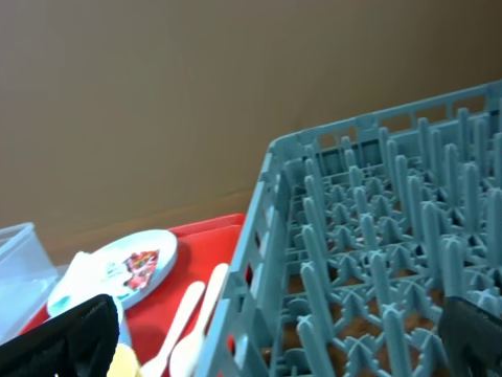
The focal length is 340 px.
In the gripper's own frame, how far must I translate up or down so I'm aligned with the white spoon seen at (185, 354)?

Down: 20.4 cm.

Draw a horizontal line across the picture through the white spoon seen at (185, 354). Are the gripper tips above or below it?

Above.

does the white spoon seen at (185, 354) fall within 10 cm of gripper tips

No.

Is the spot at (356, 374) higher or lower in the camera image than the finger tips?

Lower.

